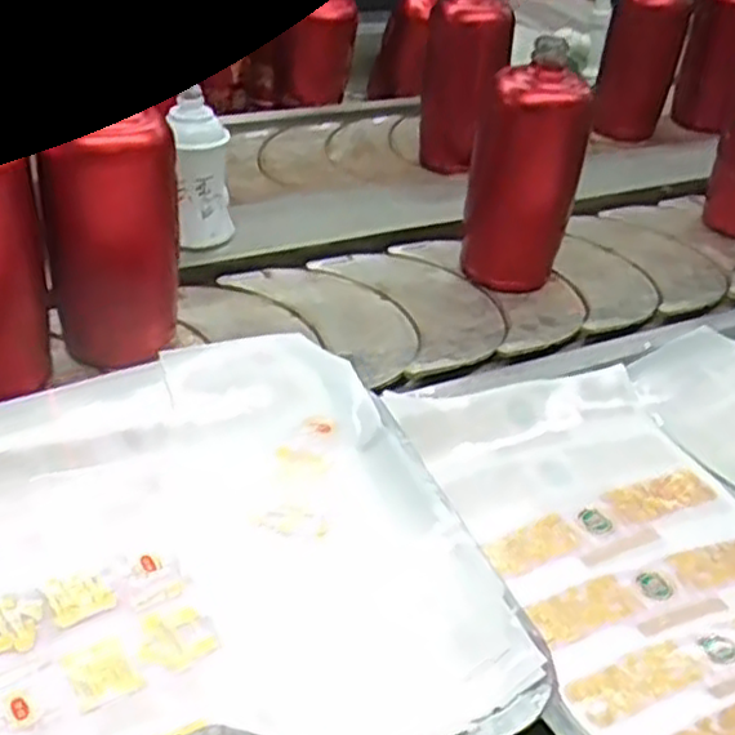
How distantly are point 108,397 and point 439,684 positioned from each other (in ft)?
0.823

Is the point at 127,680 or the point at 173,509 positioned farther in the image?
the point at 173,509

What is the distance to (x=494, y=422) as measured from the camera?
559 millimetres

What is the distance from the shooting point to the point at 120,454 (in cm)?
47.1

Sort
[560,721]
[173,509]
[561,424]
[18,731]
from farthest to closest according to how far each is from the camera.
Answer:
[561,424] > [173,509] > [560,721] > [18,731]

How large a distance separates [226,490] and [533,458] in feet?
0.665

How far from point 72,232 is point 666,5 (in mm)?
761

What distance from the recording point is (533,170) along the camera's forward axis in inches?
26.73

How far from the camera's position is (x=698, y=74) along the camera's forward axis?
1128 millimetres

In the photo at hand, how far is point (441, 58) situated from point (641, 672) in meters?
0.657

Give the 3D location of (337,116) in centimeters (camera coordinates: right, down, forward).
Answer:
(-3.5, -28.9, 101.0)

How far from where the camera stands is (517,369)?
0.615m

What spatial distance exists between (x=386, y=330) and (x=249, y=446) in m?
0.206

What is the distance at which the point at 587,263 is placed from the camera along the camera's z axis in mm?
778

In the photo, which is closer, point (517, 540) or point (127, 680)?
point (127, 680)

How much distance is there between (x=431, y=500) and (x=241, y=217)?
0.464 metres

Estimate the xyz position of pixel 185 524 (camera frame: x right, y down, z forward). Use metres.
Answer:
(-0.090, 0.078, 0.436)

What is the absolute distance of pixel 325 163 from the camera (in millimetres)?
933

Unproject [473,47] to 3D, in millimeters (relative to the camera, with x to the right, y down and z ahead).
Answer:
(105, -316, 864)

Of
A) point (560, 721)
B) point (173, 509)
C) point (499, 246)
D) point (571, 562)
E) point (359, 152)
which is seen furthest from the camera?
point (359, 152)

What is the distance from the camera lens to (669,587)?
47.6 cm

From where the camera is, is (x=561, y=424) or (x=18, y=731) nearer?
(x=18, y=731)

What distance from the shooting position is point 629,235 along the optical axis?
2.682ft
